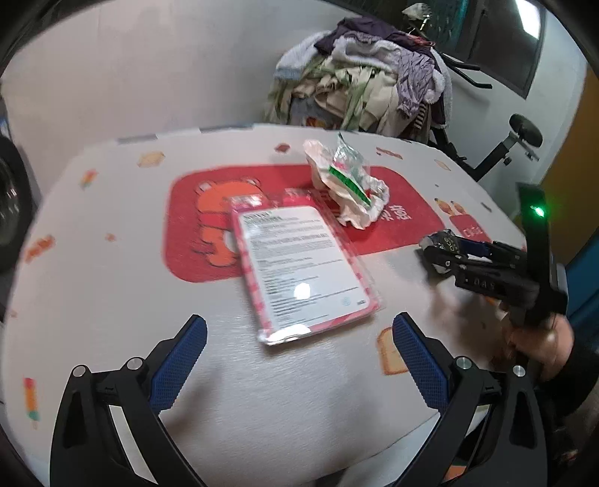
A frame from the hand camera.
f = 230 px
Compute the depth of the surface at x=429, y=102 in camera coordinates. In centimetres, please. 63.7 centimetres
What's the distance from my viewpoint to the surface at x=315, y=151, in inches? 9.8 inches
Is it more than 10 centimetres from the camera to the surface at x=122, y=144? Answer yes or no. yes
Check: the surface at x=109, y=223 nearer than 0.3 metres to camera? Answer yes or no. yes
